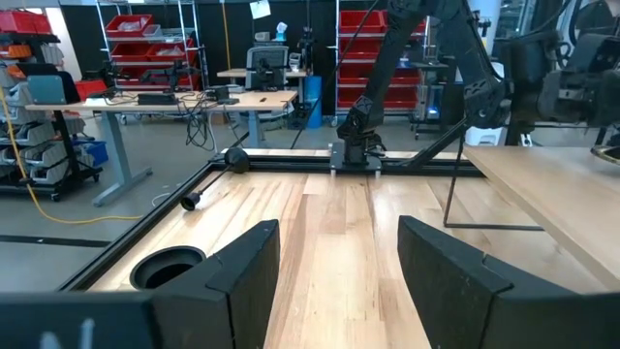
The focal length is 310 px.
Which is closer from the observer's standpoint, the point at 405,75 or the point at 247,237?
the point at 247,237

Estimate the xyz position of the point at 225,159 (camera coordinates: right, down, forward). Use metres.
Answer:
(-0.220, -0.045, 0.788)

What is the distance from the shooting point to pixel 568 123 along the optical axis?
395 mm

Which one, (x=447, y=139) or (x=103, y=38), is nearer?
(x=447, y=139)

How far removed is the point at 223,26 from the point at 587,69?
15.960 feet

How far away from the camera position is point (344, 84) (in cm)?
460.4

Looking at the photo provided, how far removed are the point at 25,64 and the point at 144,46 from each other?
277.2cm

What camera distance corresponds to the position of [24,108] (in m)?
2.27

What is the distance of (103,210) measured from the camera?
2.44 meters

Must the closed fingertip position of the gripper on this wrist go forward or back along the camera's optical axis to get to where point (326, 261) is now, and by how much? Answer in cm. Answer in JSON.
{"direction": "forward", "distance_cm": 35.6}

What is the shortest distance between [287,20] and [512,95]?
14.490 ft

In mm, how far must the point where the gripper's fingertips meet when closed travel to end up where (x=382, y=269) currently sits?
366

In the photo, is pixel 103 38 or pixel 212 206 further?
pixel 103 38

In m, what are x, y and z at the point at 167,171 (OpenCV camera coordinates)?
(-1.489, -0.064, 3.197)

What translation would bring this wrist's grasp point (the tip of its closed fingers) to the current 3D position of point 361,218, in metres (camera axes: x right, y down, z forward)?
(0.081, 0.057, 0.470)

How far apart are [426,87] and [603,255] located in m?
4.25

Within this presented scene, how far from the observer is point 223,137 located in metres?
3.66

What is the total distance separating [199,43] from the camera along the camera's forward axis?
457.1 cm

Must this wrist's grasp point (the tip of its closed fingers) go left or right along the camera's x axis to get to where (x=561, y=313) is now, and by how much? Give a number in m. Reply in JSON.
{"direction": "right", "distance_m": 0.026}

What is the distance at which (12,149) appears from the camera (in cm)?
255.9

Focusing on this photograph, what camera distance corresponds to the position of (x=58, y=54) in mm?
2550

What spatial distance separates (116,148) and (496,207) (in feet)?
9.53

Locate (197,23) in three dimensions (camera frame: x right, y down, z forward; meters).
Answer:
(-1.667, -2.215, 4.491)

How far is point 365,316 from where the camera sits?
0.37 meters

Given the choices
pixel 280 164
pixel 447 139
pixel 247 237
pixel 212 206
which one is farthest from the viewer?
pixel 280 164

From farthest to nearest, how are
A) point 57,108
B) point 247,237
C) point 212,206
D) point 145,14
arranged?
point 145,14
point 57,108
point 212,206
point 247,237

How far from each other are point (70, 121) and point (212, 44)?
2455 millimetres
